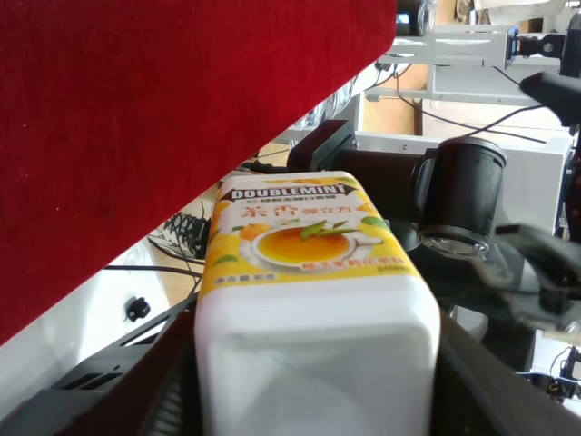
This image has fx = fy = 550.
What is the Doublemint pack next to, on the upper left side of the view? It's next to a large flat red surface.
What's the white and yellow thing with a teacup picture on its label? It's a Doublemint container.
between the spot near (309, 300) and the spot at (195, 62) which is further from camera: the spot at (195, 62)
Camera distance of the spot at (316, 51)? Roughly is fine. 0.60 meters
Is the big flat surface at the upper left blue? No, it's red.
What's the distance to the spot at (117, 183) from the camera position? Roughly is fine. 0.38 meters
